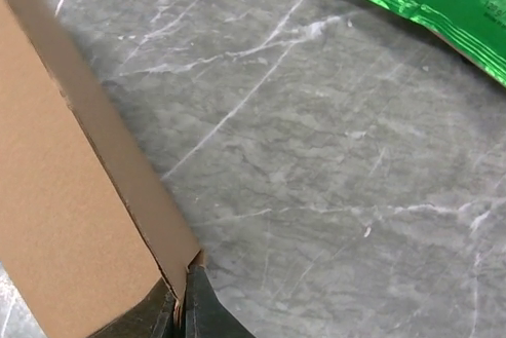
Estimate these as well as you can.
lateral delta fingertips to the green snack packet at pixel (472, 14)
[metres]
right by 0.190 m
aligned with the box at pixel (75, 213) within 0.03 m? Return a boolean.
false
